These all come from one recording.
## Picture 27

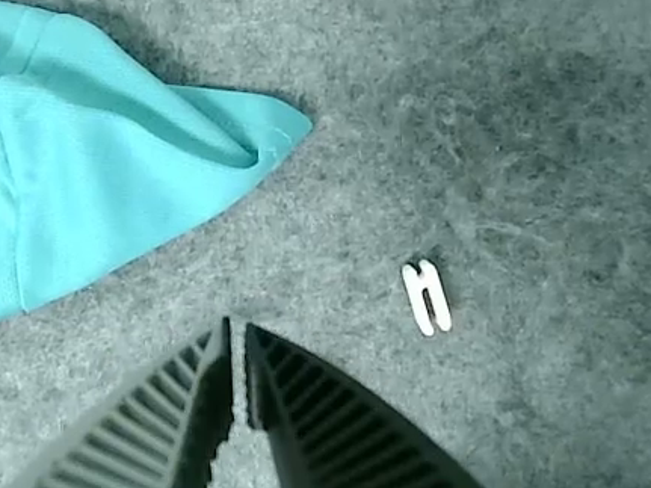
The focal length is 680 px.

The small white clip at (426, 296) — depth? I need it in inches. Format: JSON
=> {"result_in": 7.9}
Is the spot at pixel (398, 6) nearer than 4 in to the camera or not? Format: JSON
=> {"result": false}
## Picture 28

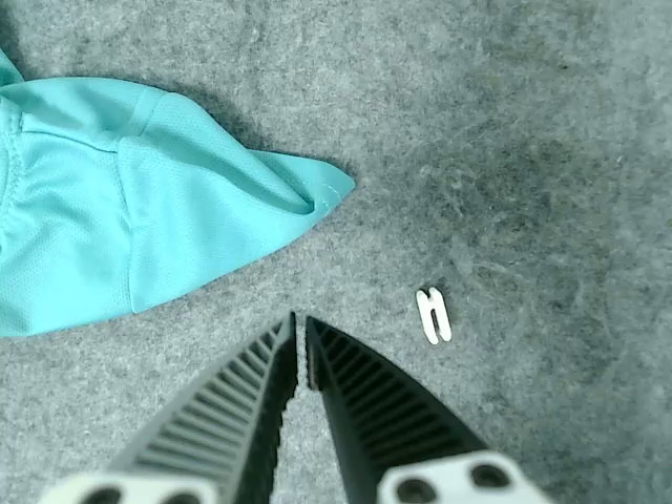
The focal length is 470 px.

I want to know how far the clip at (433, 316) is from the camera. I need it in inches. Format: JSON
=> {"result_in": 7.3}
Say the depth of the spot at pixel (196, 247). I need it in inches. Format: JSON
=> {"result_in": 6.9}
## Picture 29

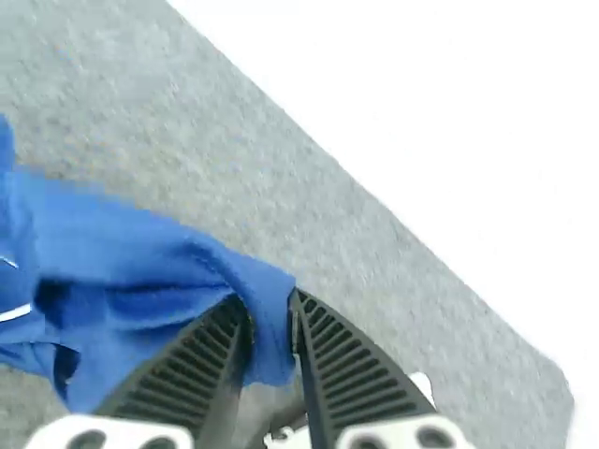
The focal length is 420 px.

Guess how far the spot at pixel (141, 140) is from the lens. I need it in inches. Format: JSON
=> {"result_in": 16.6}
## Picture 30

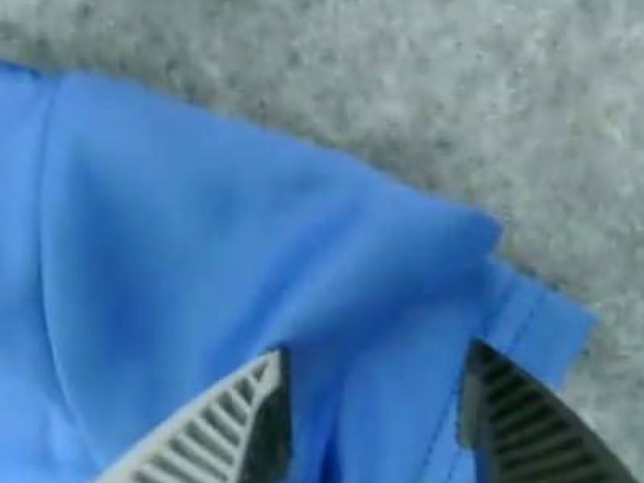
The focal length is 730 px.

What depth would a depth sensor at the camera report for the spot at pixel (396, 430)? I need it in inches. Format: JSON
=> {"result_in": 5.8}
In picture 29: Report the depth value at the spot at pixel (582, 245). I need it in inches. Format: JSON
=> {"result_in": 19.7}
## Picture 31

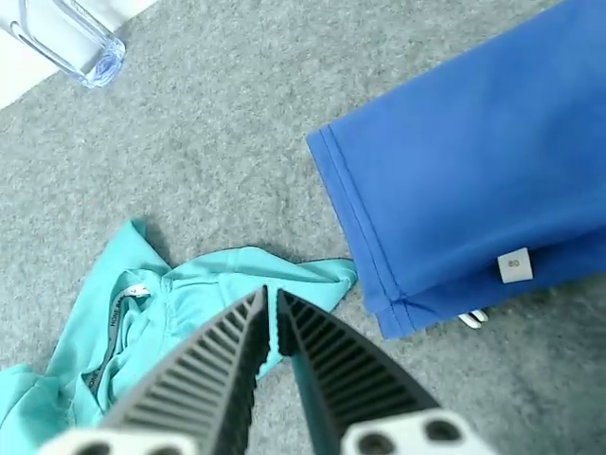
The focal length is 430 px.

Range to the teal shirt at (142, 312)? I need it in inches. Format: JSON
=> {"result_in": 12.1}
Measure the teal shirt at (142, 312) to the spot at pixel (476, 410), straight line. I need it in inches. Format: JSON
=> {"result_in": 8.8}
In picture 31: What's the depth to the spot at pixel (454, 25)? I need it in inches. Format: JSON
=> {"result_in": 11.5}
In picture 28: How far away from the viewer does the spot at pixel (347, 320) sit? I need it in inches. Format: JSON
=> {"result_in": 7.5}
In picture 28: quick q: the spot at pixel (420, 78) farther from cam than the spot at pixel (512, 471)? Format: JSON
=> {"result": true}
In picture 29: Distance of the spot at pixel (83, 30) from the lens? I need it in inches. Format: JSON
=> {"result_in": 17.3}
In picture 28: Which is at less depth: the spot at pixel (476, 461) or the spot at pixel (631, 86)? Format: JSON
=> {"result": "spot at pixel (476, 461)"}
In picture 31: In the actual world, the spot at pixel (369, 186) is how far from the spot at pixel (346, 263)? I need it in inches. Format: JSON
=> {"result_in": 2.0}
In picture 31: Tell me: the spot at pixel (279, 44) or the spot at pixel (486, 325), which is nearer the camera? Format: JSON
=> {"result": "spot at pixel (486, 325)"}
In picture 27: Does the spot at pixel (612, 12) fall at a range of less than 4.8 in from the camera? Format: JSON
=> {"result": false}
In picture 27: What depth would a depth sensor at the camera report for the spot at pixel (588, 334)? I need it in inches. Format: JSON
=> {"result_in": 7.9}
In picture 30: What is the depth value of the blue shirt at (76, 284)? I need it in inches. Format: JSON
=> {"result_in": 5.9}
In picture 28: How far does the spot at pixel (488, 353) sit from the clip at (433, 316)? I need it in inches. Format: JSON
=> {"result_in": 1.0}
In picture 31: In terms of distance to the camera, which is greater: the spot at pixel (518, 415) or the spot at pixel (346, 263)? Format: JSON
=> {"result": "spot at pixel (346, 263)"}
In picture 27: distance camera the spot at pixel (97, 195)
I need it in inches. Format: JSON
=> {"result_in": 7.3}
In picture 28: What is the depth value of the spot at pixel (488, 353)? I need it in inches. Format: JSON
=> {"result_in": 7.3}
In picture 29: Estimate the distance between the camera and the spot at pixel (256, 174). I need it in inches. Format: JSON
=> {"result_in": 19.2}
